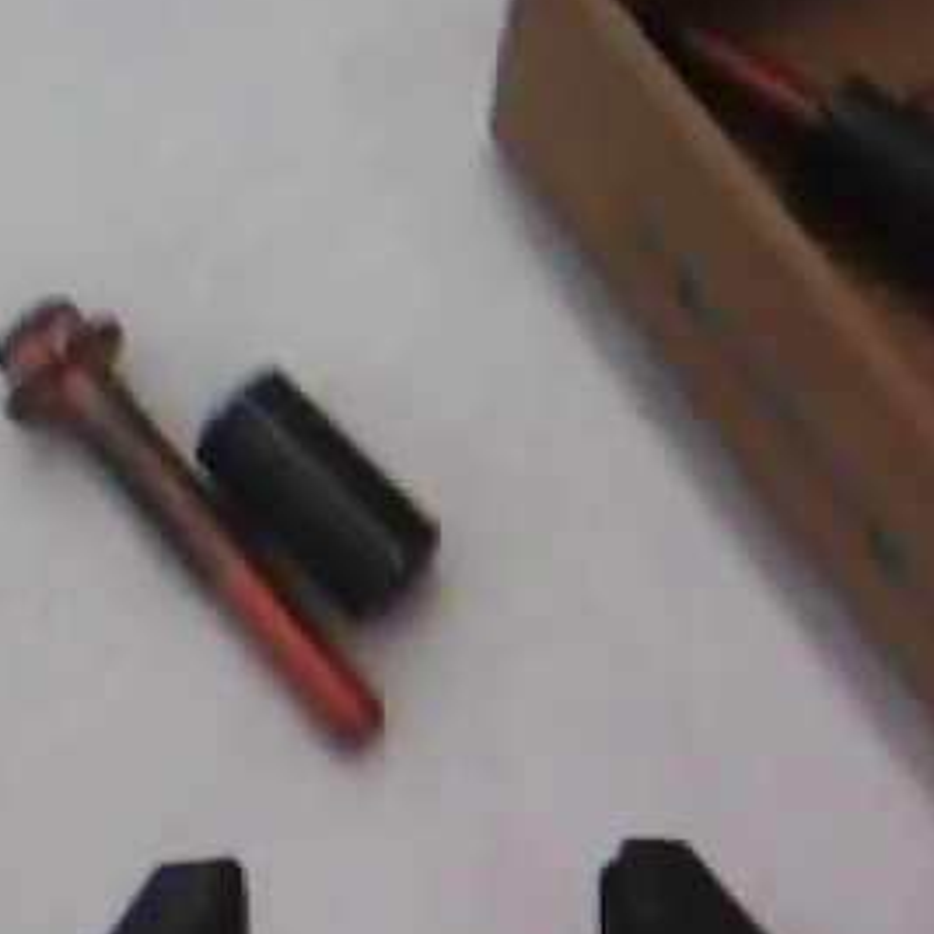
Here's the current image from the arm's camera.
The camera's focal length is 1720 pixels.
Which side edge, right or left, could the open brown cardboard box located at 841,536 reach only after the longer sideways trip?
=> Left.
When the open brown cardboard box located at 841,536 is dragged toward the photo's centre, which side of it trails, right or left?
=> Right.
